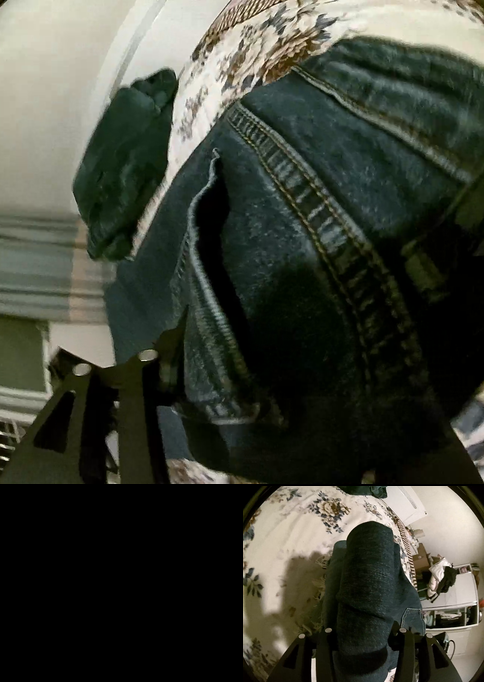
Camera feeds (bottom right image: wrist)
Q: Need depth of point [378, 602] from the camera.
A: It's roughly 2.8 in from the lens.
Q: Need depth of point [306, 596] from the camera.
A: It's roughly 6.8 in from the lens.
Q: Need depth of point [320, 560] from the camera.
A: It's roughly 8.0 in from the lens.
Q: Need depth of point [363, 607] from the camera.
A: It's roughly 2.7 in from the lens.
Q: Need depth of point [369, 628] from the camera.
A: It's roughly 2.7 in from the lens.
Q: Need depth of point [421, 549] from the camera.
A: It's roughly 51.9 in from the lens.
